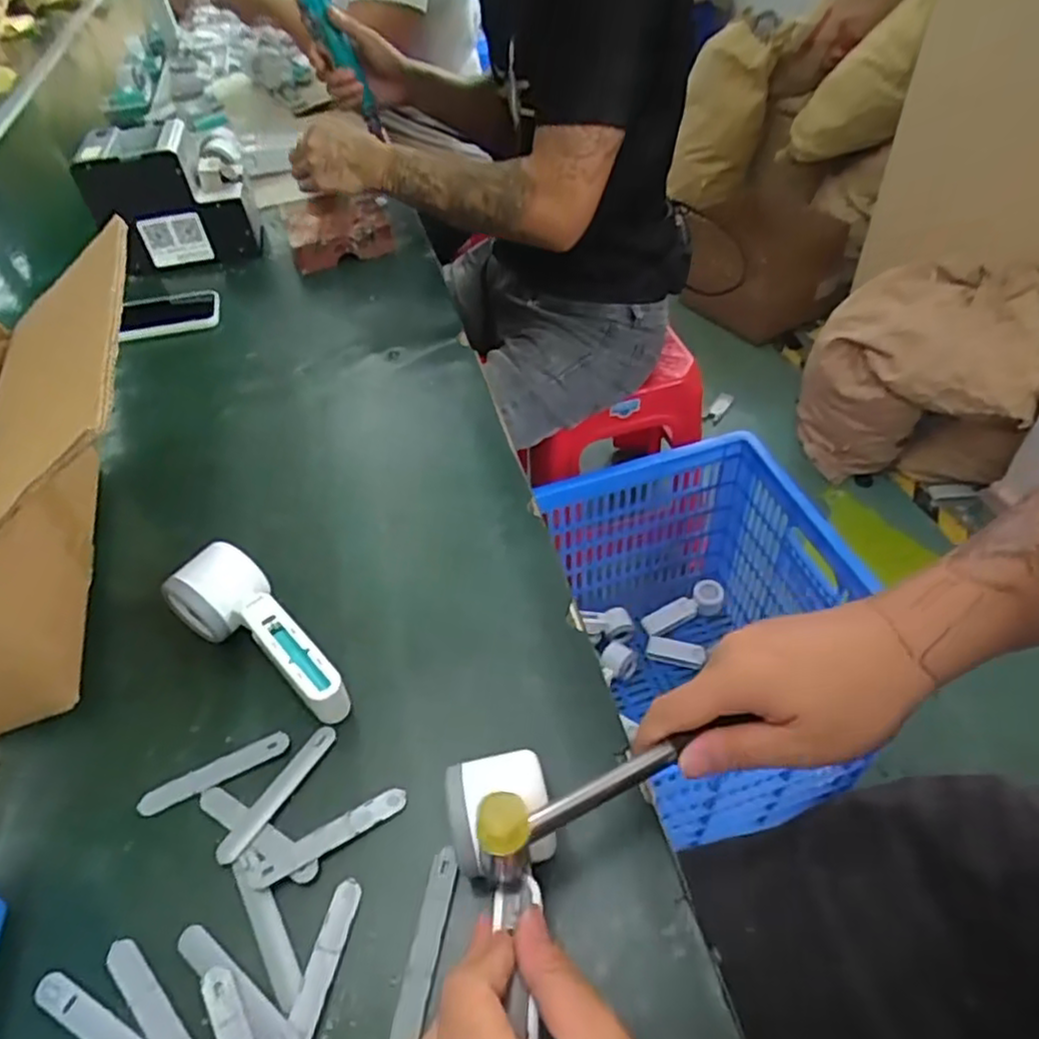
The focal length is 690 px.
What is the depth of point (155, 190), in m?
0.839
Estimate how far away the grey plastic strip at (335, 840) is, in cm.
41.0
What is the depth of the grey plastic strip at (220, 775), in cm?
44.2
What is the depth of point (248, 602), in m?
0.451
